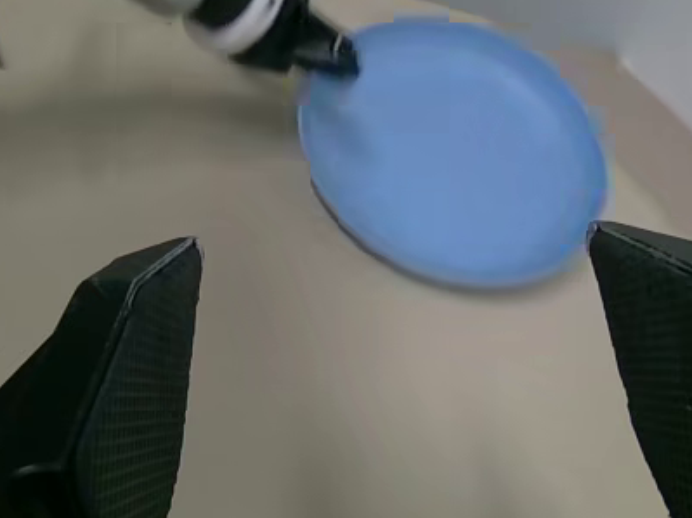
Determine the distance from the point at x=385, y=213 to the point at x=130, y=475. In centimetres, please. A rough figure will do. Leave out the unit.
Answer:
32
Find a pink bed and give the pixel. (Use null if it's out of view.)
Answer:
null
